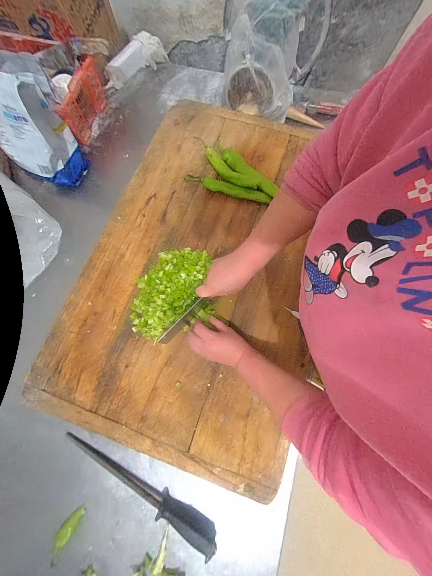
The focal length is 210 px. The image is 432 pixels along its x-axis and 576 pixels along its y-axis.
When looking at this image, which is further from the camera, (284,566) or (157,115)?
(157,115)

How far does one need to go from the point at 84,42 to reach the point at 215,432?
1.071 m

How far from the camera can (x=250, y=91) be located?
57.4 centimetres

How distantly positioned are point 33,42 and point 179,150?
0.581 meters

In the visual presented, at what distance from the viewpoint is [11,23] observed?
0.630 metres

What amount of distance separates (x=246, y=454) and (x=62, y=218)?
79.1 centimetres

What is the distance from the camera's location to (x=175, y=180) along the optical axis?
0.571 meters

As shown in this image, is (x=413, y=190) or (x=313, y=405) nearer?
(x=413, y=190)

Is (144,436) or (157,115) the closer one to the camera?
(144,436)

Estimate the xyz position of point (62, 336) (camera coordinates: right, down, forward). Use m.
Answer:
(-0.346, 0.109, 0.464)

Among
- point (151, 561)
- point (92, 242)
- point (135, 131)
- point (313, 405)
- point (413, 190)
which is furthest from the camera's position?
point (135, 131)

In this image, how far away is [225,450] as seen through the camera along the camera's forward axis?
0.408 metres

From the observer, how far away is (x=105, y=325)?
18.59 inches

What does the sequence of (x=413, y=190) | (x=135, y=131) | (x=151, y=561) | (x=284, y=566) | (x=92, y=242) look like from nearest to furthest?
(x=413, y=190) → (x=284, y=566) → (x=151, y=561) → (x=92, y=242) → (x=135, y=131)

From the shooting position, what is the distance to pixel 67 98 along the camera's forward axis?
0.601m

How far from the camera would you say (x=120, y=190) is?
73.7 centimetres

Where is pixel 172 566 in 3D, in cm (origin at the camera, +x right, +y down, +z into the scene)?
(-8.8, 55.5, 41.0)

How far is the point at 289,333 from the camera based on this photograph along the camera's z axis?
1.505ft

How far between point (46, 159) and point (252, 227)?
0.595 meters

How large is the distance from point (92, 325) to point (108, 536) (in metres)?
0.439

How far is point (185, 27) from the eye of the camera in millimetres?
873

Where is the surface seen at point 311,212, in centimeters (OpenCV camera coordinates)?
(14.6, -11.6, 31.3)

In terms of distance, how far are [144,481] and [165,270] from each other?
46.8 centimetres
